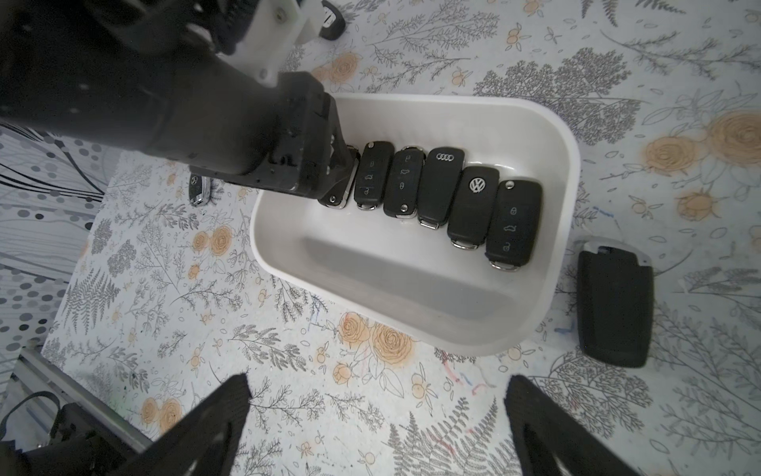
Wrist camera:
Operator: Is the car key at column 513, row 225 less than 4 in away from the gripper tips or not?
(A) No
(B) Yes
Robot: A
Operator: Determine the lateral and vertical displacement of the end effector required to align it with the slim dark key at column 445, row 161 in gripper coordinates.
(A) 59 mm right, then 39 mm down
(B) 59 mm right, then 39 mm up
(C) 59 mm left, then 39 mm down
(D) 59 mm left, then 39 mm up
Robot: B
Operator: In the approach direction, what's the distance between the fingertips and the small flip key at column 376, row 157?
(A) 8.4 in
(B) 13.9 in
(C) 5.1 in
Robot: A
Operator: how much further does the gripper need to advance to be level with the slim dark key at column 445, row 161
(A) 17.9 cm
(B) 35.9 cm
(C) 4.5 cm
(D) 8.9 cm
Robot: A
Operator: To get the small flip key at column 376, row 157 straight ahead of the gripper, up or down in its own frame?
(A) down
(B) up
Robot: B
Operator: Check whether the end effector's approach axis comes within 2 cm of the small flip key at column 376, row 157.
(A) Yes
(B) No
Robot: B
